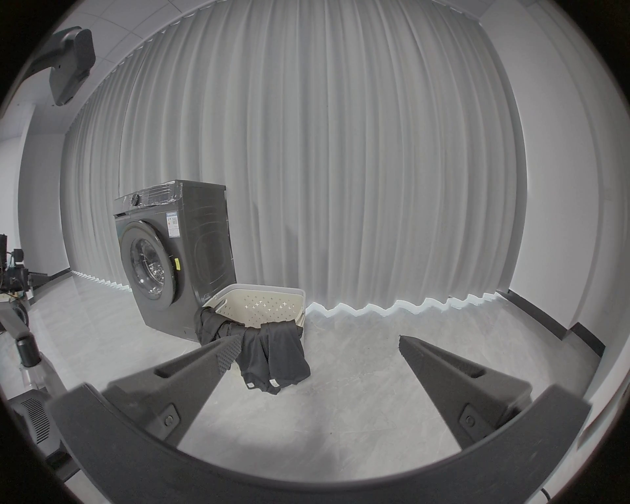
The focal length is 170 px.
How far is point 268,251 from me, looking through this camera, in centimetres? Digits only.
103.9
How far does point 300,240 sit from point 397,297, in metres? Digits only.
0.772
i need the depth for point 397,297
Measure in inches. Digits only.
43.4
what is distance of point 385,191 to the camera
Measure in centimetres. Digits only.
90.9
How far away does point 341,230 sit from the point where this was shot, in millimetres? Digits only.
989
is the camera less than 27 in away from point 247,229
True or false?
false
